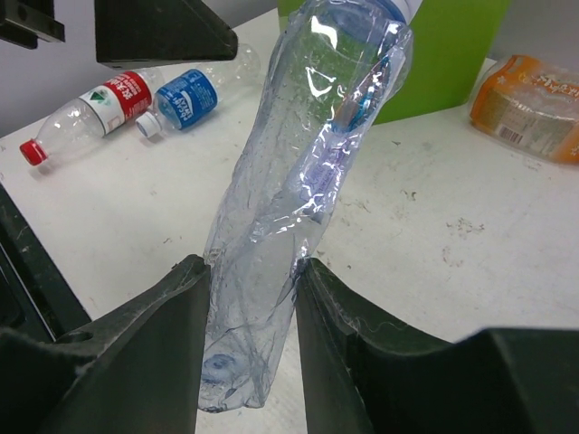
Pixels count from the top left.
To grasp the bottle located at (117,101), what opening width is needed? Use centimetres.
Looks like 5.9 centimetres.
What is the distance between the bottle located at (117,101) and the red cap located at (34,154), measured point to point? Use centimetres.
Roughly 13.1 centimetres in a straight line.
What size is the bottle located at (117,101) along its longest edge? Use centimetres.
Looks like 22.6 centimetres.
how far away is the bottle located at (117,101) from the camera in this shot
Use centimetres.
I'd estimate 55.5 centimetres.
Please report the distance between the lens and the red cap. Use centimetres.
Roughly 51.2 centimetres from the viewpoint.
